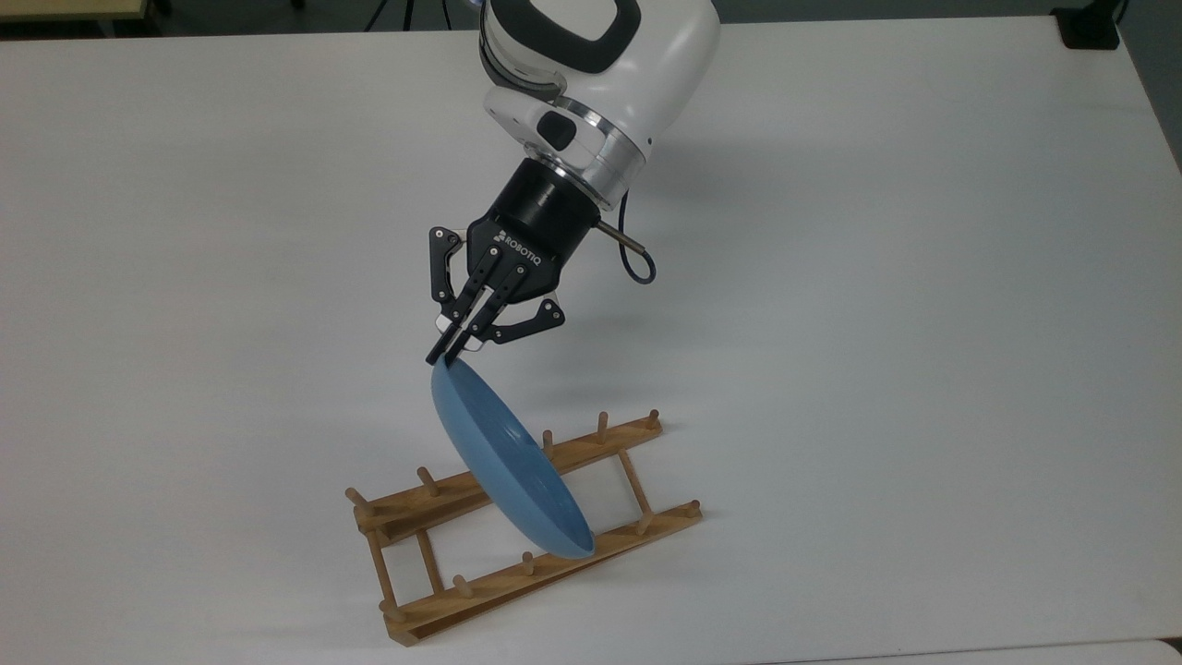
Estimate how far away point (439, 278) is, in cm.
63.9
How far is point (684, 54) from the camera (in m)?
0.630
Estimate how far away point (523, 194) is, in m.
0.624
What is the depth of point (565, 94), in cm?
65.1
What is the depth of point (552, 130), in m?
0.592
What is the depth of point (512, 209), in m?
0.623
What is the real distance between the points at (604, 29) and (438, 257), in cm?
21.2
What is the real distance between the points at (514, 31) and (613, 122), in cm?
9.9
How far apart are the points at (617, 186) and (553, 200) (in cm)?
5.3
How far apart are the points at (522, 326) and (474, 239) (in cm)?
7.8
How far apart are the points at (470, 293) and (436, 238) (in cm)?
5.1
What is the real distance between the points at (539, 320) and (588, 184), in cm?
11.2
